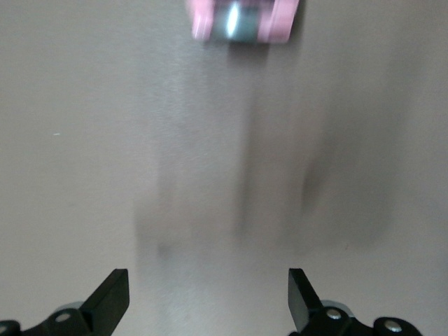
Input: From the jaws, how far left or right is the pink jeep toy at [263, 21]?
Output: About 3.0 cm to the right.
